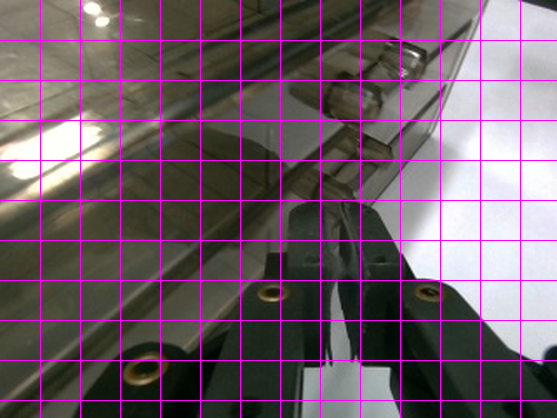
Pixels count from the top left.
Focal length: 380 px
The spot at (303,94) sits eight centimetres from the camera.
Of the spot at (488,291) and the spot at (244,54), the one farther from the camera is the spot at (488,291).
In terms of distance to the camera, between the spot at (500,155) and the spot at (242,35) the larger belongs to the spot at (500,155).
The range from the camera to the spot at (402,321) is seven centimetres.
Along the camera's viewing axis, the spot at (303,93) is eight centimetres out.
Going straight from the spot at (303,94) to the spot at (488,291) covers thirteen centimetres.
